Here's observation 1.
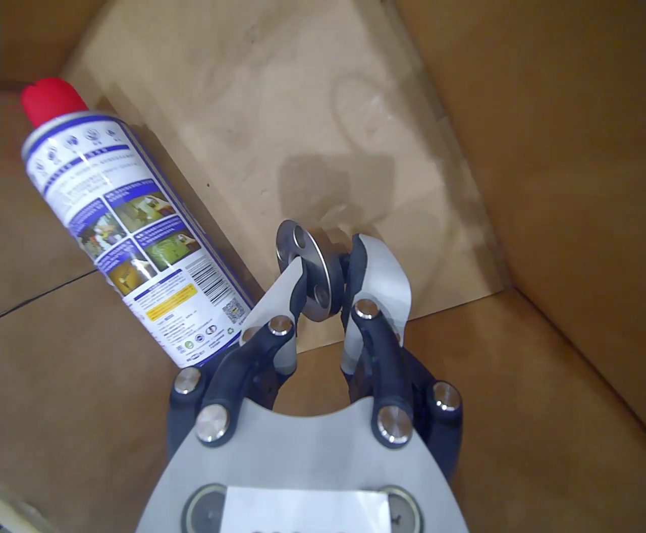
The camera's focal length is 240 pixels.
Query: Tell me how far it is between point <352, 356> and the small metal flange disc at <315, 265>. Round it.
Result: 5 cm
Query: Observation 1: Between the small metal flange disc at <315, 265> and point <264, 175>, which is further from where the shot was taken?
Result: point <264, 175>
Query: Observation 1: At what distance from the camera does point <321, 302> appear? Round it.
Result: 12 cm
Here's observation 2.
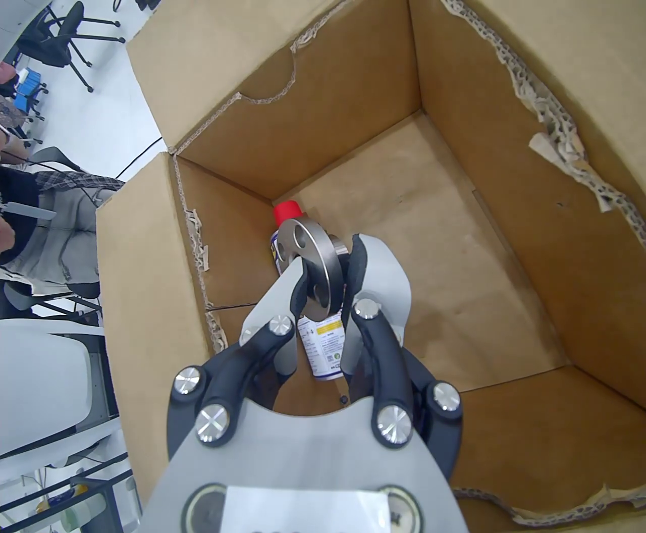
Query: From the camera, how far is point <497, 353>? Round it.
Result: 22 cm
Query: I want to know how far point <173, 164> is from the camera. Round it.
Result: 21 cm
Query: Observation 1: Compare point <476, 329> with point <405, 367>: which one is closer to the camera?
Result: point <405, 367>
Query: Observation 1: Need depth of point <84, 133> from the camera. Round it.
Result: 12 cm
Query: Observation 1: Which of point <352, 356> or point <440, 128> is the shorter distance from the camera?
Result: point <352, 356>
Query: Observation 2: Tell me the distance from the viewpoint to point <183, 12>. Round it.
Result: 18 cm
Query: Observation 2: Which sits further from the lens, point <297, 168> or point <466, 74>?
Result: point <297, 168>
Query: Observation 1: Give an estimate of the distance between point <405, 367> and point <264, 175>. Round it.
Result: 14 cm
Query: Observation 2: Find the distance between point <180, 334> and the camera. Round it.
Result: 18 cm
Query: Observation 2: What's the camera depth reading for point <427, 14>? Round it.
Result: 14 cm
